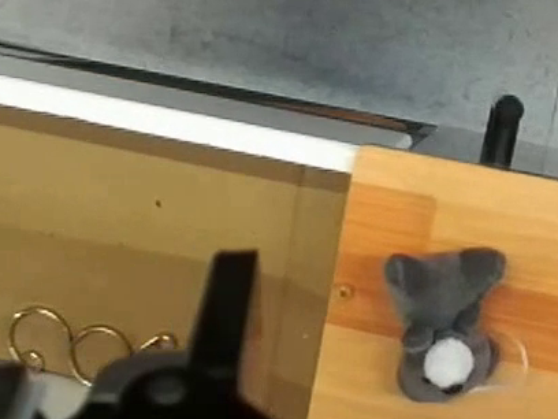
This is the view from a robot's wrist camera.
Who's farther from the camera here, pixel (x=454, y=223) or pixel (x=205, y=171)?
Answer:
Pixel (x=205, y=171) sits farther back.
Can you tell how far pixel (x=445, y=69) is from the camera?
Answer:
Roughly 39.5 in.
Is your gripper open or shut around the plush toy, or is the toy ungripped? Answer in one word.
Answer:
Ungripped
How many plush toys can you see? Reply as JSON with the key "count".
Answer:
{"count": 1}
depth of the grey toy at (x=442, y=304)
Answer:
About 15.6 in from the camera.
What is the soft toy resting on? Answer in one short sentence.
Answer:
The soft toy is resting on a wooden board.
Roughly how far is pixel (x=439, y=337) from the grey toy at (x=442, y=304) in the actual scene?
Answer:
approx 0.6 in
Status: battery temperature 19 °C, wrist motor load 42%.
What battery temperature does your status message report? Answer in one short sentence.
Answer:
The battery temperature is 19 °C.
